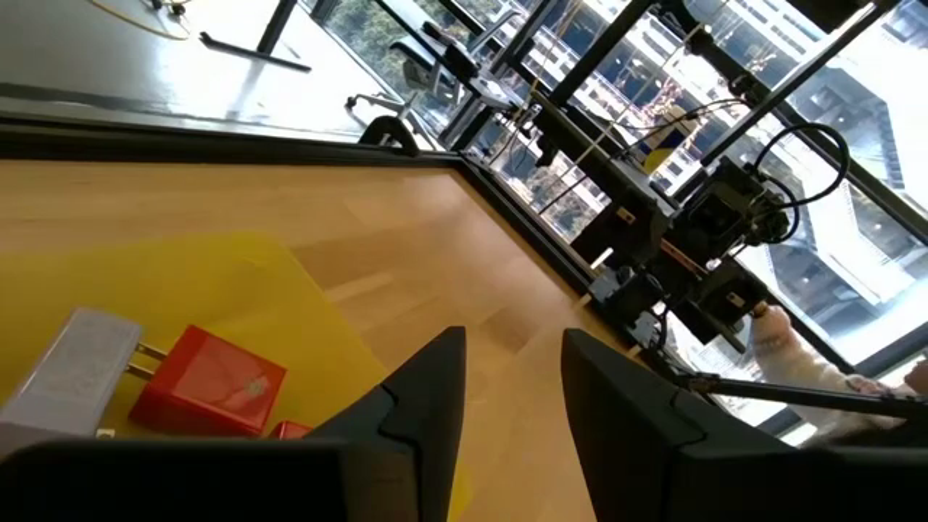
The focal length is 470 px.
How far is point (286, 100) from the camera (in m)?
2.612
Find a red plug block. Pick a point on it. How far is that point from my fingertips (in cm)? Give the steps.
Where the fingertips would meet: at (511, 348), depth ~ 11.0 cm
Red plug block: at (210, 390), depth ~ 22.4 cm
Forward = object depth - fingertip depth = 22.4 - 11.0 = 11.4 cm
Right of the fingertips ~ -13.4 cm
Down from the fingertips ~ 4.1 cm
Straight-line distance = sqrt(forward**2 + right**2 + down**2) = sqrt(11.4**2 + (-13.4)**2 + 4.1**2) = 18.1 cm
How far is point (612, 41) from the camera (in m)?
1.197
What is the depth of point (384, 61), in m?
3.494
